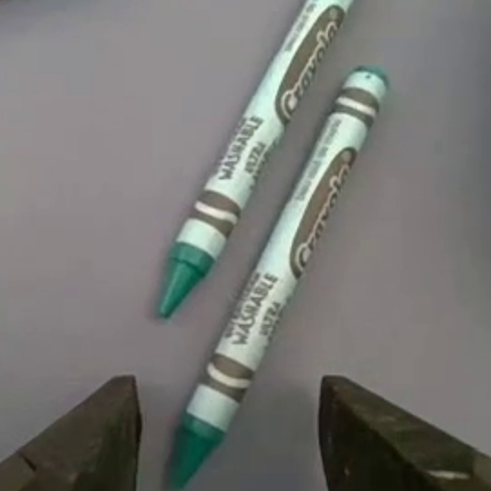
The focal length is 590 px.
[request] Where along the depth axis is the teal crayon at pixel <299, 227>, counting from the camera in m? A rough figure will do.
[reply] 0.11 m
[request] How long is the teal crayon at pixel <299, 227>, measured along its longest visible side in m? A rough figure will do.
[reply] 0.09 m
